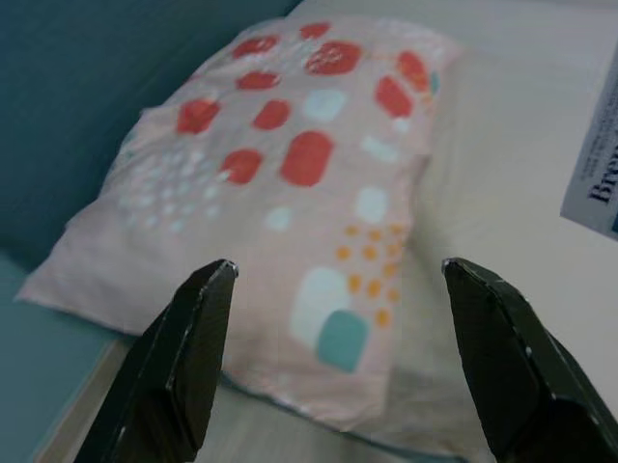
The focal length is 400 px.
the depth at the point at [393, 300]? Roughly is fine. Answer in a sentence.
In camera coordinates, the point at [393, 300] has a depth of 361 mm.

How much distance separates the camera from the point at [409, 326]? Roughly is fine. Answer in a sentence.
In camera coordinates, the point at [409, 326] has a depth of 397 mm.

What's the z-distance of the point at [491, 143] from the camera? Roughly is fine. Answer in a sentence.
The picture puts the point at [491, 143] at a depth of 552 mm.

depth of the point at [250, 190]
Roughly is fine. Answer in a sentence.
The point at [250, 190] has a depth from the camera of 385 mm.

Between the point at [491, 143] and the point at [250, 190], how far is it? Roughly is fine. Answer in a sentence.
The 3D distance between the point at [250, 190] and the point at [491, 143] comes to 358 mm.

